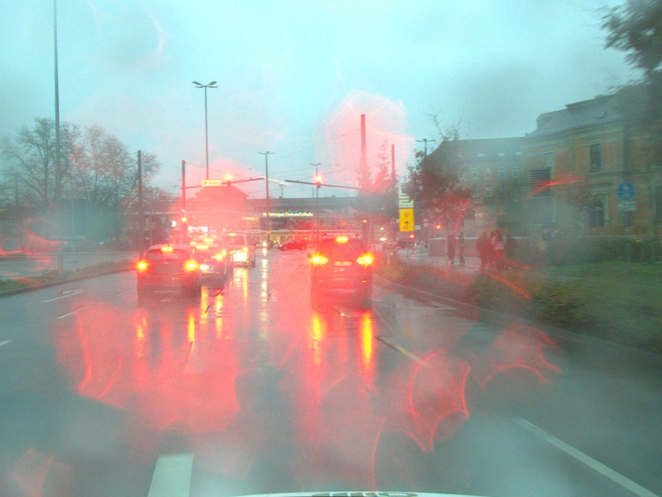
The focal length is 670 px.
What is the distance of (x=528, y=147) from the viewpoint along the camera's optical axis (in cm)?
6972

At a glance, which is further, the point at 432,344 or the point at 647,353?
the point at 432,344

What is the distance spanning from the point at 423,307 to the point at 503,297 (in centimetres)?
1220

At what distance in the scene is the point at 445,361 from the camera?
26361mm

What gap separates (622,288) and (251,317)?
137ft

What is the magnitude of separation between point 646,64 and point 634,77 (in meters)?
0.63

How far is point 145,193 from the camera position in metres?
49.9

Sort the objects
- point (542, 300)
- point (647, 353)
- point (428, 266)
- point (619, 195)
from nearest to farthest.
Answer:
point (647, 353)
point (542, 300)
point (619, 195)
point (428, 266)

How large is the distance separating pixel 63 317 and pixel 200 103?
126ft

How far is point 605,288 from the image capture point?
11310 millimetres

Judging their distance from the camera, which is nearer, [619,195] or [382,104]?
[619,195]

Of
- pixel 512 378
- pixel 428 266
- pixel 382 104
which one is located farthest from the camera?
pixel 382 104

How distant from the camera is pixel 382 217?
27.0 metres

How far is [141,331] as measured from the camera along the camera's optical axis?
18.5m

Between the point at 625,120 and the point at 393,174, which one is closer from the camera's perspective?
the point at 625,120

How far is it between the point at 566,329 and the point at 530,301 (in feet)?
5.52

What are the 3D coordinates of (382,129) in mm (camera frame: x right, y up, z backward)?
(2064, 4526, -26666)

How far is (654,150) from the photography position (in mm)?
8855

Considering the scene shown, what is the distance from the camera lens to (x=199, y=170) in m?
50.5

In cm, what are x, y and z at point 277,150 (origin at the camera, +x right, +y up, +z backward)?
(-414, 719, -5119)

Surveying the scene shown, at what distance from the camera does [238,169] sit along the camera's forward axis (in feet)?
167

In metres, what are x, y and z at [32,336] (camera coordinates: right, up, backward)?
(-4.99, -1.40, -11.17)

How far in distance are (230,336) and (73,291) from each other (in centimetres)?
3022
